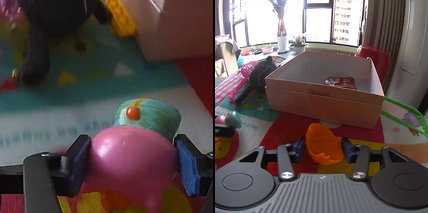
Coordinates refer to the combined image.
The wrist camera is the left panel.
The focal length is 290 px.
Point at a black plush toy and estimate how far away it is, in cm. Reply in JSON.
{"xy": [52, 1], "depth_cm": 22.2}
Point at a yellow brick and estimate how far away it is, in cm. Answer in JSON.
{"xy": [120, 13], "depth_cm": 27.7}
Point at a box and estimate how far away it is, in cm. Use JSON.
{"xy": [207, 24], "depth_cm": 23.8}
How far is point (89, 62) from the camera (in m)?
0.24
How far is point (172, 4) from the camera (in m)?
0.21
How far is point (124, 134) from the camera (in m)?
0.12
